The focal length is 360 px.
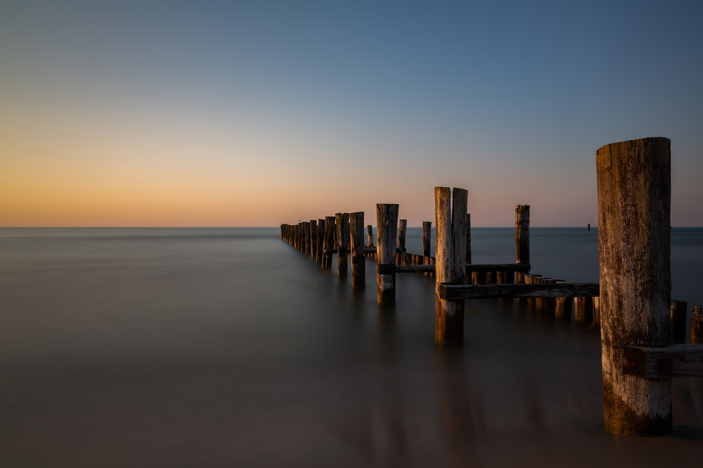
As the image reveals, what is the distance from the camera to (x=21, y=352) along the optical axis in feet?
15.3

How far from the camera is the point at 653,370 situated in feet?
6.86

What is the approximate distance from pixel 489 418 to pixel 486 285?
1628mm

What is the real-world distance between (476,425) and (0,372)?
4969mm

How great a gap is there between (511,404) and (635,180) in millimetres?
2041

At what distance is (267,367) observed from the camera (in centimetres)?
411

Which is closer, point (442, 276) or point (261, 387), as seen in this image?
point (261, 387)

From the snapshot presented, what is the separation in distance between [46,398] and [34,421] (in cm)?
51

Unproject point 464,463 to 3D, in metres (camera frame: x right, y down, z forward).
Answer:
(0.73, 1.47, 2.31)

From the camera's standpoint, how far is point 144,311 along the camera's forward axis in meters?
7.00

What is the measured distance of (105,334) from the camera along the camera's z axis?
5465 millimetres

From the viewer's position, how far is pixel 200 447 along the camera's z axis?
2514 mm

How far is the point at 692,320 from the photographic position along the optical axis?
394 cm

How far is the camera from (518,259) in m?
7.16

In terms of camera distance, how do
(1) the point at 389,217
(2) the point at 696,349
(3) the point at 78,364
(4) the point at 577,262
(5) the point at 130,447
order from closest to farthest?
(2) the point at 696,349, (5) the point at 130,447, (3) the point at 78,364, (1) the point at 389,217, (4) the point at 577,262

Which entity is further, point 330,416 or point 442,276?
point 442,276

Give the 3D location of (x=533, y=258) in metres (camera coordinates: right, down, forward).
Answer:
(9.92, 1.36, 19.66)

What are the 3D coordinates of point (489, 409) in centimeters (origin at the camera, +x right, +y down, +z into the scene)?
(114, 145, 297)

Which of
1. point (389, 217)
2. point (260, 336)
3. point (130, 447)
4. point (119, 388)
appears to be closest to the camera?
point (130, 447)

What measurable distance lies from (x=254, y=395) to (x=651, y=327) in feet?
10.1

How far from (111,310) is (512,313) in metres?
7.58

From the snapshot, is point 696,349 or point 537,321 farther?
point 537,321

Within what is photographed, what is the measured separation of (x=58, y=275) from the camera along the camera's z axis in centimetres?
1255
